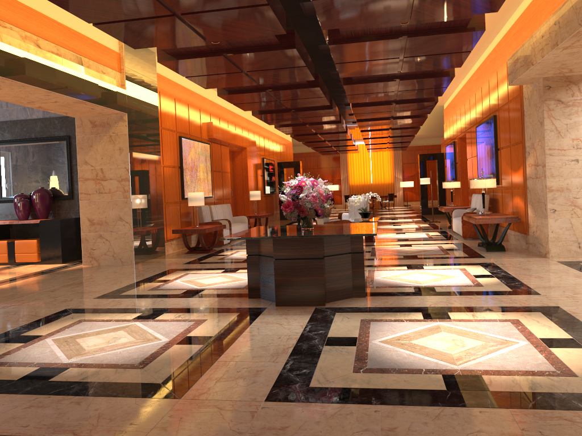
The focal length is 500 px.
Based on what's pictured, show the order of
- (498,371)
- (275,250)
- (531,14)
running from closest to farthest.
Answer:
1. (498,371)
2. (275,250)
3. (531,14)

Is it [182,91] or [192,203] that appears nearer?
[192,203]

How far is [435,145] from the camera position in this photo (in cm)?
3162

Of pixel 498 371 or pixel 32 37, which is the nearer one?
pixel 498 371

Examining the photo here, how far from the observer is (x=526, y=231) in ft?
28.4

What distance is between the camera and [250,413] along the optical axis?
2.72 m

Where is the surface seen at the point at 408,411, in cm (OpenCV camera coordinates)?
(62, 113, 265)

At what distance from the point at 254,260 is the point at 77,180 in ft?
20.7

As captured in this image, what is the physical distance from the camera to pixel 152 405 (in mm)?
2888

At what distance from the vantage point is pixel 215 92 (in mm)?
14445

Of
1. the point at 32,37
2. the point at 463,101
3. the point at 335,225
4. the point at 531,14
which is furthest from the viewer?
the point at 463,101

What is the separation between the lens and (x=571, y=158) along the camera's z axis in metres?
7.52

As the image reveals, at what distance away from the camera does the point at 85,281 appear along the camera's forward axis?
7427mm

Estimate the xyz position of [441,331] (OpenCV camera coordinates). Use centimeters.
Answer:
(122, 108, 408)

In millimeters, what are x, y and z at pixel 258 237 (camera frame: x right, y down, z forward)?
(-326, 403, 5111)

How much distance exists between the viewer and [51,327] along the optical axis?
15.8ft

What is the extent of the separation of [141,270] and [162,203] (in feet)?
7.56

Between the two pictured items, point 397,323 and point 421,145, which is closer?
point 397,323

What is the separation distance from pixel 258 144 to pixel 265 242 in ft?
45.3

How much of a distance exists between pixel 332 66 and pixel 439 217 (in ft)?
28.4

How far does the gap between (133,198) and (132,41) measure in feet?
10.9

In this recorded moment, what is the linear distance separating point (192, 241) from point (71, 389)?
9090mm

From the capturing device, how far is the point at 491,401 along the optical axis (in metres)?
2.73
